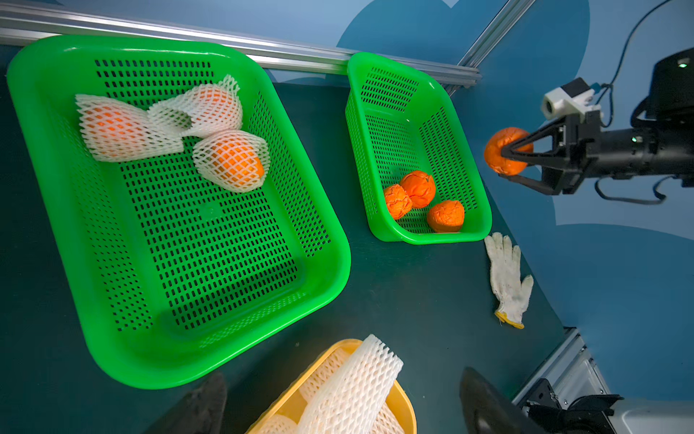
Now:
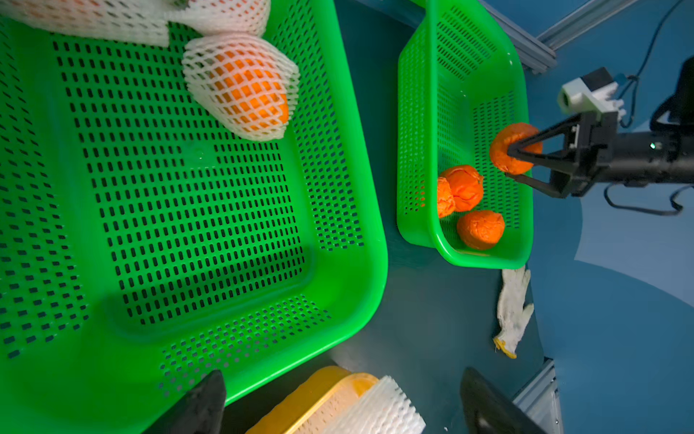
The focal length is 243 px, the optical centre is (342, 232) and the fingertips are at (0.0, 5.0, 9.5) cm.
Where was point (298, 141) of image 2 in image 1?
[276, 186]
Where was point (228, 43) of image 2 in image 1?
[218, 138]
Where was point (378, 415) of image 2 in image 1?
[365, 363]
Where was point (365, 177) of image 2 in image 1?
[320, 193]
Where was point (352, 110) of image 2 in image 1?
[302, 154]
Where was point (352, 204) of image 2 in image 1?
[316, 215]
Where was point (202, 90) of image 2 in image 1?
[206, 169]
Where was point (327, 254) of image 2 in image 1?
[312, 259]
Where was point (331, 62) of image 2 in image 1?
[283, 130]
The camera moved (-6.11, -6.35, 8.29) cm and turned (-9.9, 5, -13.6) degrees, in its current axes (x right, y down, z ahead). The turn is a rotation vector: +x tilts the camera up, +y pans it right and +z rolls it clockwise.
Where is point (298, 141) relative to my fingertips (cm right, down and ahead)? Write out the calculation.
Same point in image 1: (276, 186)
Lens distortion: small
Without the rotation = (276, 186) rotated by (9.9, -5, 13.6) degrees = (267, 121)
Disparity in x = 267 - 298 = -31 px
Pixels from centre = 267 - 342 = -75 px
Depth = (focal length × move right - pixels from centre × move ahead) / disparity = (243 × (-6.11) - (-75) × 8.29) / (-31) = (-1484.73 - (-621.75)) / (-31) = -862.98 / (-31) = 27.8 cm
Right of the camera ≈ -5.1 cm
Down from the camera ≈ -9.7 cm
From the fingertips = (right, down, depth) - fingertips = (-5.1, -9.7, 27.8) - (0.0, 5.0, 9.5) = (-5.1, -14.7, 18.3) cm
If I closed now, would that point be between the fingertips? no
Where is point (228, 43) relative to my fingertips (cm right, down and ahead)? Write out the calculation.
Same point in image 1: (218, 138)
Lens distortion: small, but non-square pixels can throw off triangulation
Depth by eye ≈ 20.1 cm
Right of the camera ≈ -9.4 cm
Down from the camera ≈ -14.6 cm
From the fingertips = (right, down, depth) - fingertips = (-9.4, -14.6, 20.1) - (0.0, 5.0, 9.5) = (-9.4, -19.6, 10.6) cm
If I closed now, would that point be between the fingertips? no
